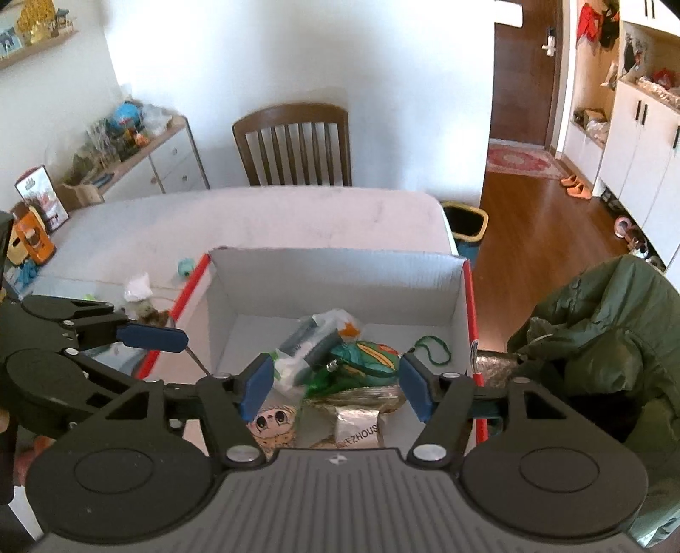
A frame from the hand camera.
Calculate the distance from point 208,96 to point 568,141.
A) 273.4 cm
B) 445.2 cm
A) 273.4 cm
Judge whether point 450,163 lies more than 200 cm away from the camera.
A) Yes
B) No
B) No
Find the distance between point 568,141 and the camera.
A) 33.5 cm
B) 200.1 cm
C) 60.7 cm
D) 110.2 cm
B) 200.1 cm
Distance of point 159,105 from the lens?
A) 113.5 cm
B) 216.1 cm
A) 113.5 cm
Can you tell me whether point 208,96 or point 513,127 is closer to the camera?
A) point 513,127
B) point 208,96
B) point 208,96
